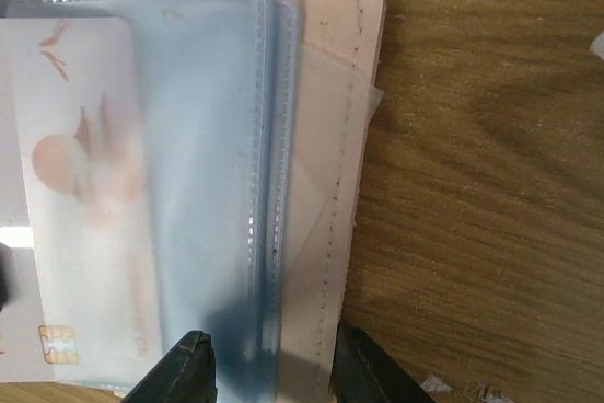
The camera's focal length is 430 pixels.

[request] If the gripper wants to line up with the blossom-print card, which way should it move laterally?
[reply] left
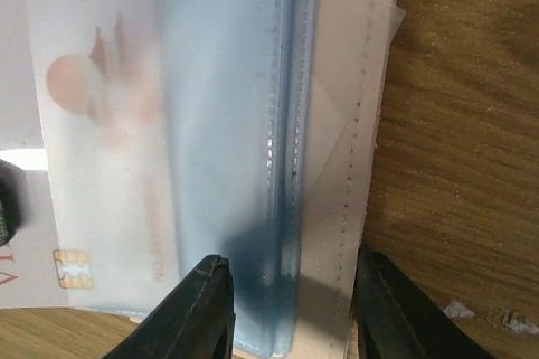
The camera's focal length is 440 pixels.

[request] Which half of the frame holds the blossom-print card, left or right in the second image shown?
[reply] left
